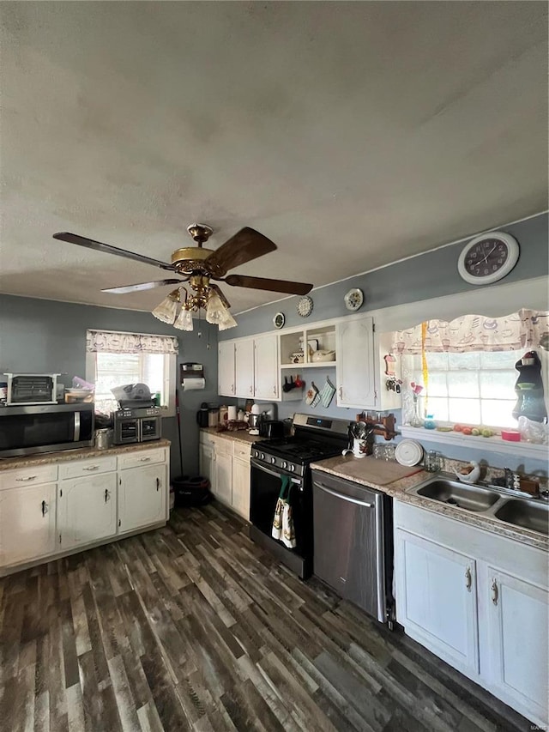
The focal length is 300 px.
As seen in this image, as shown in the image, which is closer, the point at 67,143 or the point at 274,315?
the point at 67,143

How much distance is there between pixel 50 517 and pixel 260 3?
343cm

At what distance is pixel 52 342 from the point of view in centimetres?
316

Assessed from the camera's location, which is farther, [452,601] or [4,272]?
[4,272]

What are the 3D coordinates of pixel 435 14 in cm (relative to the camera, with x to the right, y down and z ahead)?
(39, -85, 72)

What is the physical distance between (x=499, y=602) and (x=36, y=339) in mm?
4169

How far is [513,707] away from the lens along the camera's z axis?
1379mm

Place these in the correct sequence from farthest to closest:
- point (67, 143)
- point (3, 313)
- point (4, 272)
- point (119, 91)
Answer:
point (3, 313) > point (4, 272) > point (67, 143) > point (119, 91)

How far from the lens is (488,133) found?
1075mm

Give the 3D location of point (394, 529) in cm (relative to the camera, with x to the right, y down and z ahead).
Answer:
(73, 101, 182)

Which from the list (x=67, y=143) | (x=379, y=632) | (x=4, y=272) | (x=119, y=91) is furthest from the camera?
(x=4, y=272)

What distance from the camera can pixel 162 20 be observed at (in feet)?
2.34

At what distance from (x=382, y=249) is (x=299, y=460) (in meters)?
1.69

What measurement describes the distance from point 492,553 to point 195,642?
173 centimetres

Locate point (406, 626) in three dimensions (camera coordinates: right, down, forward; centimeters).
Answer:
(79, 155, 176)

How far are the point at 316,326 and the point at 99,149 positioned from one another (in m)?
2.04

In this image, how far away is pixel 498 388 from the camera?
2.01 metres

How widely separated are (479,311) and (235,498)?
2.88 m

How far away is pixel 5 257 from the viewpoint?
207 cm

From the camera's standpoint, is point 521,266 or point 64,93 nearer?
point 64,93

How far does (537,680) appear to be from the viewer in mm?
1305

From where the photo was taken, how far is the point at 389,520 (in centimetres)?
188

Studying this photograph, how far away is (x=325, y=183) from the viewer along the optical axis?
1.34 metres
